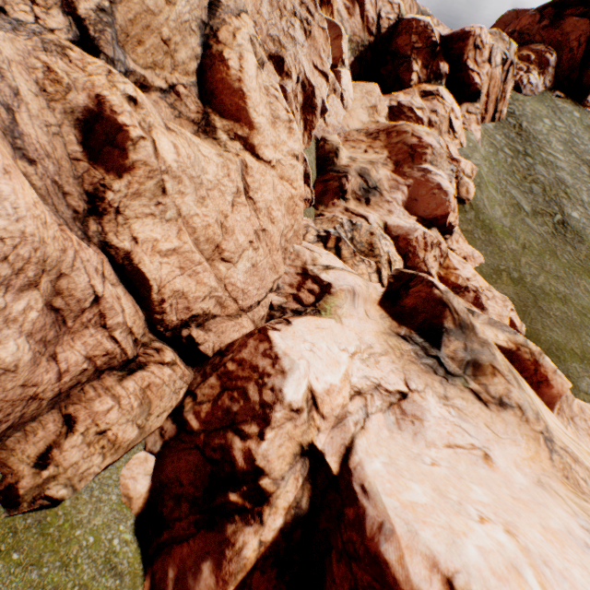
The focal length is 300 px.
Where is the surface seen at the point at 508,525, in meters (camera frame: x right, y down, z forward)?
(3.14, 3.40, 4.34)

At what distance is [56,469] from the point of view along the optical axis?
4.52m

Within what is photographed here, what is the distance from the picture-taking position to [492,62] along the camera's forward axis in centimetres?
2248

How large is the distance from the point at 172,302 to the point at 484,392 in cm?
853

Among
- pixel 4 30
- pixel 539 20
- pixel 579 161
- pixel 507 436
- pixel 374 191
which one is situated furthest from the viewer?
pixel 539 20

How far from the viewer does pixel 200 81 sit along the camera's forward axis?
7.21 meters

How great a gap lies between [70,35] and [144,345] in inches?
221

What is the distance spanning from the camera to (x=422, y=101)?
2009cm

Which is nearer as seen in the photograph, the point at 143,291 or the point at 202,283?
the point at 143,291

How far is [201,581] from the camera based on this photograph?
4.47 meters

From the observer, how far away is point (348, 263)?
34.5 ft

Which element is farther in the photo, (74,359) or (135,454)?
(135,454)

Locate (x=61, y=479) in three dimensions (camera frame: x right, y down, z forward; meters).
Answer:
(-3.59, 2.84, 4.53)

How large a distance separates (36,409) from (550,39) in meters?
52.9

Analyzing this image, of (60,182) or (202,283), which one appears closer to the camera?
(60,182)

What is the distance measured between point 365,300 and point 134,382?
689cm

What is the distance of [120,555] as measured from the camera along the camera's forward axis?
4723mm

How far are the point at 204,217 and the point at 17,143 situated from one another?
316 cm

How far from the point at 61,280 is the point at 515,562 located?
7224 mm

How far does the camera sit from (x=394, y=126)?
611 inches

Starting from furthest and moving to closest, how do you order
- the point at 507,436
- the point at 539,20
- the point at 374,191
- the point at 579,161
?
1. the point at 539,20
2. the point at 579,161
3. the point at 374,191
4. the point at 507,436

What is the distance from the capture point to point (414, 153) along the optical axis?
14.3m

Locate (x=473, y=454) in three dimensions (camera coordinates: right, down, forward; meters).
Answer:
(3.70, 3.30, 6.12)
